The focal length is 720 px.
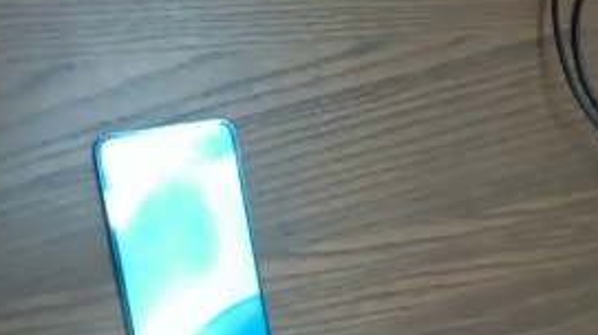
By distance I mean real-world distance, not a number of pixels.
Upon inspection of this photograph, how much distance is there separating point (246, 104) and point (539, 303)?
0.251 m

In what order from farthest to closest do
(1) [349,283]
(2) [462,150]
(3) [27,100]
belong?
(2) [462,150]
(1) [349,283]
(3) [27,100]

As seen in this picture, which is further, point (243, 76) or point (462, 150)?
point (462, 150)

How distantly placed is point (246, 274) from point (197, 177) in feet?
0.200

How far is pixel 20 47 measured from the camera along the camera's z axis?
1.253ft

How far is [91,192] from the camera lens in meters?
0.390

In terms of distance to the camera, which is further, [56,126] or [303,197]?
[303,197]

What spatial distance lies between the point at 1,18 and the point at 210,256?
16.3 centimetres

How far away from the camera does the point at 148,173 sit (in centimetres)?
39.4

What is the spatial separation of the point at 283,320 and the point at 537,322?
0.625 ft

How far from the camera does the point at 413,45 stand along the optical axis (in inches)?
18.33

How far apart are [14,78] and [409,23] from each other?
0.778ft

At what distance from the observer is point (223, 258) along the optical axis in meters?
0.405

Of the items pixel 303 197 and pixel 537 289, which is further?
pixel 537 289

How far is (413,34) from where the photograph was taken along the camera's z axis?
46.6 cm

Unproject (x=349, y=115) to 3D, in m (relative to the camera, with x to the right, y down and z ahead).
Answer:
(0.032, -0.032, 0.447)

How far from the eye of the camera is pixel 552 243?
500mm

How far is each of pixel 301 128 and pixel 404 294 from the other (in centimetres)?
12.5

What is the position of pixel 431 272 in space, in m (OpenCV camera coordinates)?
(0.087, 0.069, 0.463)

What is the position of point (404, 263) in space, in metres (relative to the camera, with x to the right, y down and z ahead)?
(0.068, 0.062, 0.455)

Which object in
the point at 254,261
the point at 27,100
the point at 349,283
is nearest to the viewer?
the point at 27,100

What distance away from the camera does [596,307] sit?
512 millimetres

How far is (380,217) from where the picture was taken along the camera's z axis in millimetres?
451
